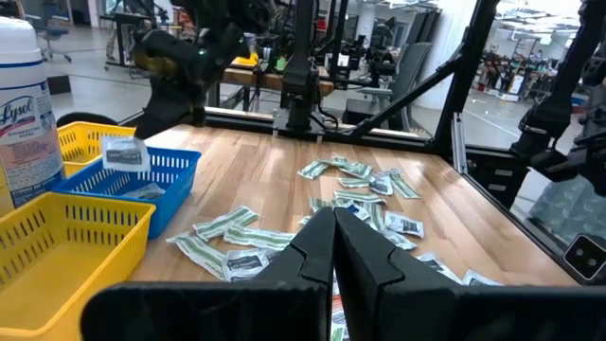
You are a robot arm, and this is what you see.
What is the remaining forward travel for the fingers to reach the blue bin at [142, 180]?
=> Looks like 32.6 cm.
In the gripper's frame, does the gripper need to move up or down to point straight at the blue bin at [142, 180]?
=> Go down.
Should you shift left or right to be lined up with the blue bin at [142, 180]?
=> It's left for the blue bin at [142, 180].
